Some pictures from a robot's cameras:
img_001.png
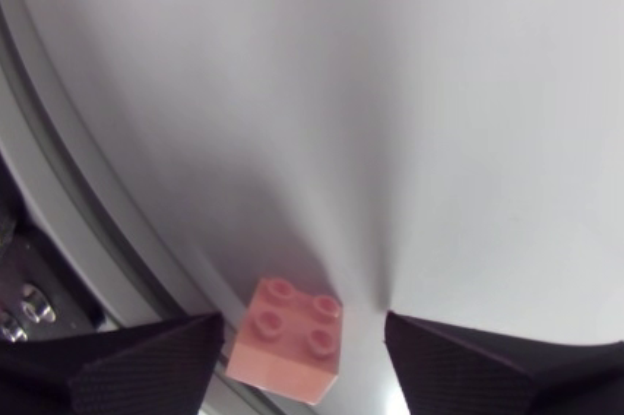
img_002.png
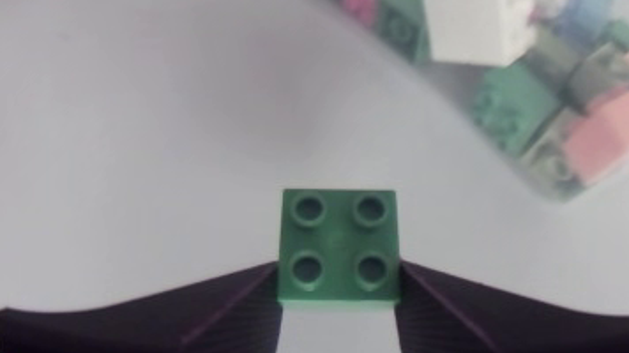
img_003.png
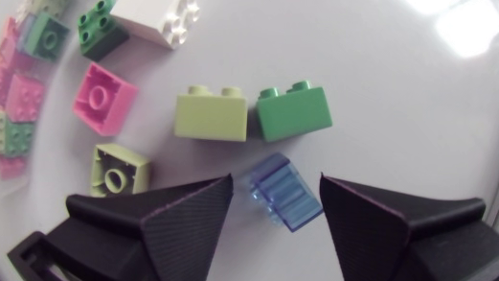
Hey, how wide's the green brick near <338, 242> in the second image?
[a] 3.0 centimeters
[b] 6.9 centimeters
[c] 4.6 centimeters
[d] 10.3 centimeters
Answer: a
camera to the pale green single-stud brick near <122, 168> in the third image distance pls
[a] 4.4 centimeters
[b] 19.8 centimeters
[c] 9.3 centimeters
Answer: c
